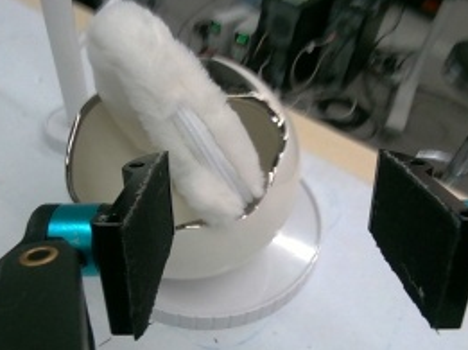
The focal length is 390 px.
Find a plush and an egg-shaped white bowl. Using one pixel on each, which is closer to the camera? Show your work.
Plush: pixel (164, 99), depth ≈ 15.1 cm
Egg-shaped white bowl: pixel (212, 250), depth ≈ 19.3 cm
Depths: 15.1 < 19.3
Answer: plush
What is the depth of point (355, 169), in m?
0.367
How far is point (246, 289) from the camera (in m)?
0.244
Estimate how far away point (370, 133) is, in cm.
152.0
